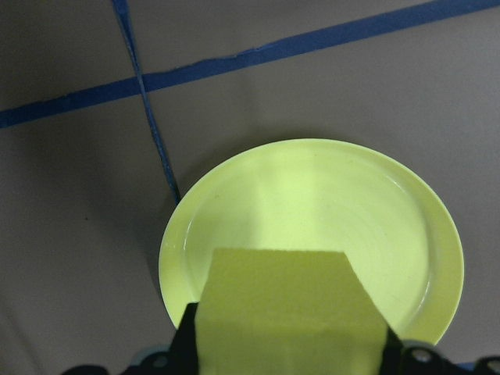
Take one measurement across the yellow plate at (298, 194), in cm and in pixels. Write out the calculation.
True size ≈ 19.5 cm
Edges: (167, 227), (460, 246)
Size in the image = √((460 − 167)² + (246 − 227)²) = 294 px
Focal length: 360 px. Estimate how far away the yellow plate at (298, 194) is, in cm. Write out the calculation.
Depth = focal length × true size ÷ size in the image = 360 × 19.5 ÷ 294 = 23.9 cm
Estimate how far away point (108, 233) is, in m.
0.263
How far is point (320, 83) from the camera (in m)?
0.220
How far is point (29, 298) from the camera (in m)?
0.288
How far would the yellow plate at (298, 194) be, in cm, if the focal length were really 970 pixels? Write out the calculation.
Depth = focal length × true size ÷ size in the image = 970 × 19.5 ÷ 294 = 64.3 cm
